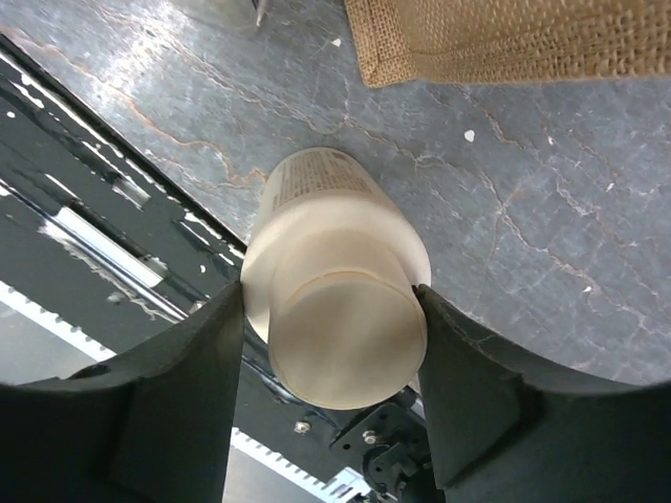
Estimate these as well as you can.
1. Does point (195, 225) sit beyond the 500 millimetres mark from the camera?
No
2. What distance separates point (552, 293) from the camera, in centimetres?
30.7 centimetres
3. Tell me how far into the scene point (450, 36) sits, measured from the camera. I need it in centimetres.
13.5 centimetres
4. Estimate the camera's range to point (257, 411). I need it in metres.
0.311 metres
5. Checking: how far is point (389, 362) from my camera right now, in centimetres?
12.1 centimetres
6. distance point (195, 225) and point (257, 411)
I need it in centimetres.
15.1 centimetres
